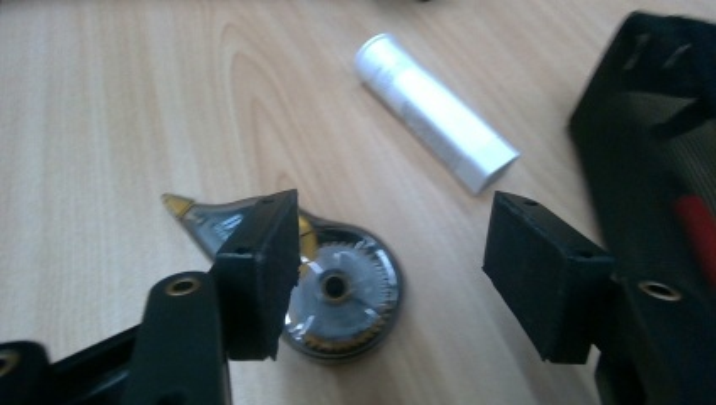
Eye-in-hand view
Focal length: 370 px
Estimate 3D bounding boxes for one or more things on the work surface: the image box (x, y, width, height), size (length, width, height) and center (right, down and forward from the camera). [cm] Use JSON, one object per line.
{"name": "white cylindrical tube", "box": [355, 34, 163, 160], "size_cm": [8.8, 2.2, 2.5], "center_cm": [3.2, -4.1, 17.2]}

